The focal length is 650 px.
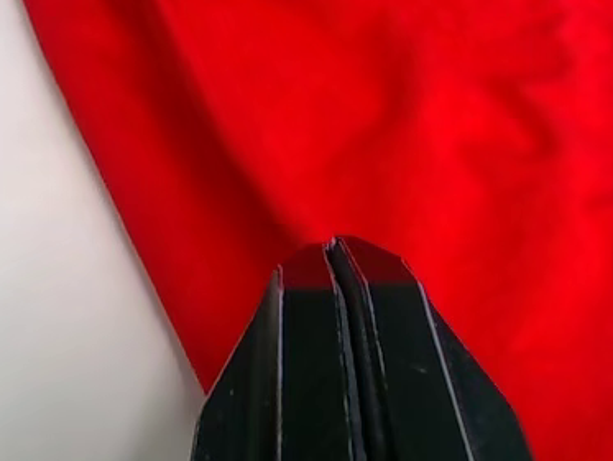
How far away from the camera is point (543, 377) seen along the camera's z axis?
13.2 cm

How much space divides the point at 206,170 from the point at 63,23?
69mm

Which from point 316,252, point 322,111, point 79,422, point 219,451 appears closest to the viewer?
point 219,451

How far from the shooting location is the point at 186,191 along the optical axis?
141mm

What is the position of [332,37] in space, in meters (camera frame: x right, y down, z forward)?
(0.008, -0.058, 0.190)

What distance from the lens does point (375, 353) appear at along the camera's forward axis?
68mm

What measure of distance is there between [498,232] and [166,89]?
90 millimetres

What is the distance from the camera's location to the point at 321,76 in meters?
0.178

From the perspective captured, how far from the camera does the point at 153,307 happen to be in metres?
0.138

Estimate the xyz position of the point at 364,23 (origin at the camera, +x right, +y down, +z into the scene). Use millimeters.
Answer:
(18, -63, 195)

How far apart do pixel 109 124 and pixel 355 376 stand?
0.365ft

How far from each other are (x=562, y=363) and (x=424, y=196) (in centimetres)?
4.8

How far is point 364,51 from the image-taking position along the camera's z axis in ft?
0.616

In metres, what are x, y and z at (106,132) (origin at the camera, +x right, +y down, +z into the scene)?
(-0.049, -0.024, 0.155)

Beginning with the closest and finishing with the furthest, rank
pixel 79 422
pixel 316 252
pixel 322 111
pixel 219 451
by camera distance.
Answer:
pixel 219 451, pixel 316 252, pixel 79 422, pixel 322 111

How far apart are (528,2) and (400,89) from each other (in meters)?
0.091

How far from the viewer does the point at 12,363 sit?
128 mm

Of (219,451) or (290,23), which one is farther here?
(290,23)

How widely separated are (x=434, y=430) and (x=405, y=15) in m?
0.172

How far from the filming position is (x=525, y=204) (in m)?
0.170

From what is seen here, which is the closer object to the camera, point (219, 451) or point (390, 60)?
point (219, 451)

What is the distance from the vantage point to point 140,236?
0.142m

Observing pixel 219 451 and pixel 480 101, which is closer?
pixel 219 451
